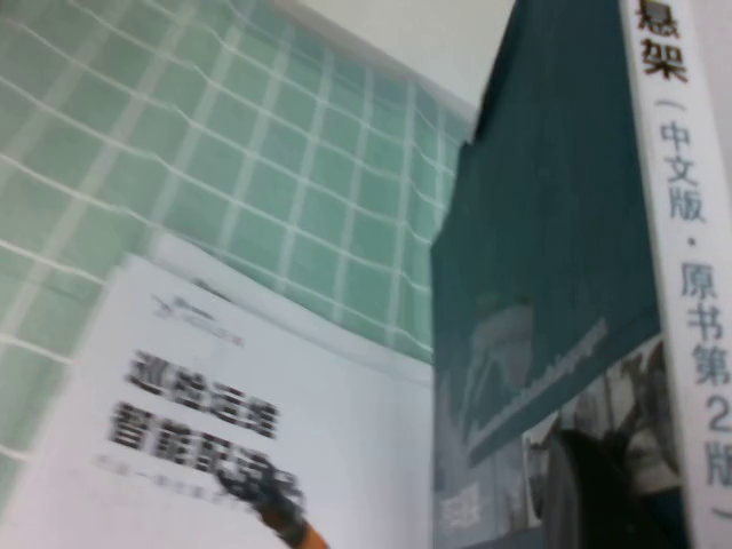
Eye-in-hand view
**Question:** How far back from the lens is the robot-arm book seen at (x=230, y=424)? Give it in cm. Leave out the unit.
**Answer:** 31.9

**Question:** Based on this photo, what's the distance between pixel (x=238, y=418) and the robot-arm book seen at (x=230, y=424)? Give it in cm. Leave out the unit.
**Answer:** 0.6

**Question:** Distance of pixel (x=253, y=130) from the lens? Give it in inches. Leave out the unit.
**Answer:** 17.5

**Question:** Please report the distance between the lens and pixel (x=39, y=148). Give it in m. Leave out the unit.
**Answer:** 0.346

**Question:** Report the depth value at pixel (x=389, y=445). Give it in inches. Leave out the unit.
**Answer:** 14.4

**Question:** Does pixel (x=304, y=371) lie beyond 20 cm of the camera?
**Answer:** Yes.

